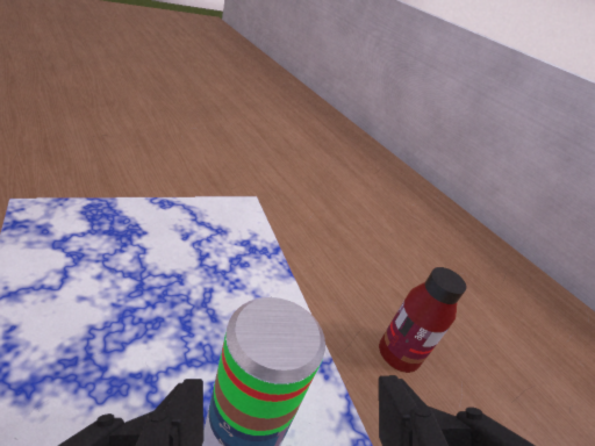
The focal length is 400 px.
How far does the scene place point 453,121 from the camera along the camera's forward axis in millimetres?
669

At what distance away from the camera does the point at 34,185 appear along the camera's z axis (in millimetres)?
448

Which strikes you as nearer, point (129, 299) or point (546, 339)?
point (129, 299)

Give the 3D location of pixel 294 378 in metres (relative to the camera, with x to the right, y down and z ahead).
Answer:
(-0.001, 0.074, 0.190)

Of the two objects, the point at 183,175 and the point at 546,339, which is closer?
the point at 546,339

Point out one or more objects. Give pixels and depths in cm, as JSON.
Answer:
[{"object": "can", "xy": [263, 373], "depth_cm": 18.8}, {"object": "bottle", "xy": [422, 319], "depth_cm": 33.2}]

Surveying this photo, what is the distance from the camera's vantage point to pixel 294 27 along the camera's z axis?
99.9cm

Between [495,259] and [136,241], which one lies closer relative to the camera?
[136,241]

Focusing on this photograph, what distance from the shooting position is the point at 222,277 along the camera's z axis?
408mm

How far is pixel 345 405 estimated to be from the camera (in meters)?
0.33

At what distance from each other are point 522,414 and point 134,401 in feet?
1.11

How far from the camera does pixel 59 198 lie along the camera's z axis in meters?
0.44

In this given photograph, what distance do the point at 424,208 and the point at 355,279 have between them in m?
0.23

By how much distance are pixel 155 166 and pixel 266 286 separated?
0.809 feet

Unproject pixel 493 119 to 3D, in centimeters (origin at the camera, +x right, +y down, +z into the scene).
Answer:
(30.2, -16.1, 61.3)

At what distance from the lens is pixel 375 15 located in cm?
77.5

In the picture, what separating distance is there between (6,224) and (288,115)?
0.53 meters

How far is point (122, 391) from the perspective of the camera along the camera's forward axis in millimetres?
294
